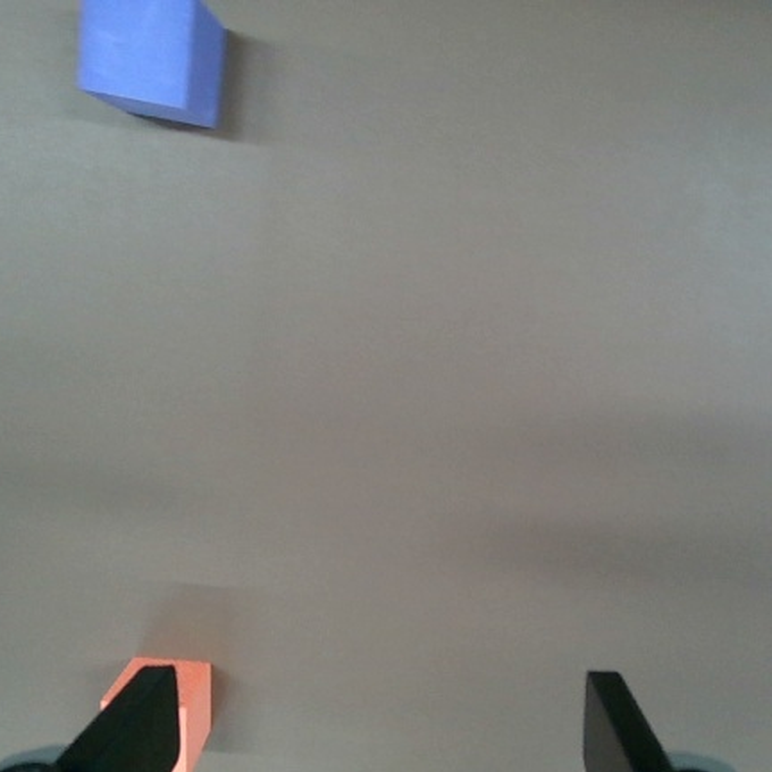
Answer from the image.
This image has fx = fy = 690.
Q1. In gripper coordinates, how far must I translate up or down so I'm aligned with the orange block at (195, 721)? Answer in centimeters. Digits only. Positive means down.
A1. +19.4

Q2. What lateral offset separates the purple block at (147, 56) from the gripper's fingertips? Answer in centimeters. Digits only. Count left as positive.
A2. +14.7

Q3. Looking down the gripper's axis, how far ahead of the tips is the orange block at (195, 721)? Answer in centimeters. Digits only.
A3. 32.7

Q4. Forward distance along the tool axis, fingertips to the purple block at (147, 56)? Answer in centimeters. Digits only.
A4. 25.0

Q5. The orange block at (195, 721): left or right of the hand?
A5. left

